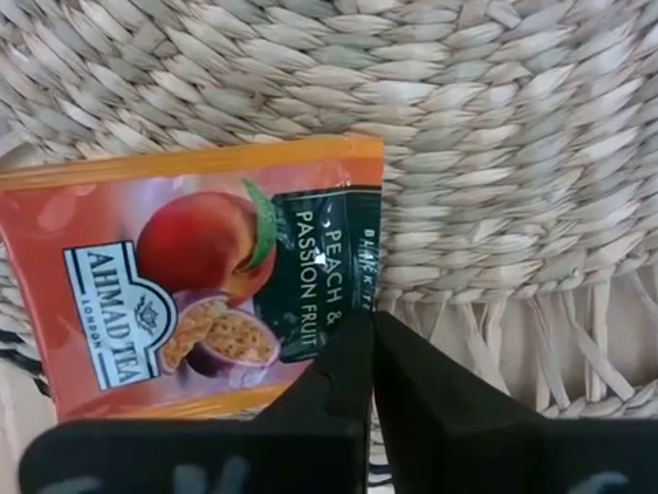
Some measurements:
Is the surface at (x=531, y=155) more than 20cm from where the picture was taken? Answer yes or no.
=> No
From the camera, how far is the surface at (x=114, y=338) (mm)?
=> The camera is 92mm from the surface at (x=114, y=338).
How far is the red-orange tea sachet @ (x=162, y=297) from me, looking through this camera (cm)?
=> Approximately 9.2cm.
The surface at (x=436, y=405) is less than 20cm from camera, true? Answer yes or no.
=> Yes
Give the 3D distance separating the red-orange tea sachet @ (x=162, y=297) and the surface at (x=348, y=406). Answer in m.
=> Just about 0.049m.
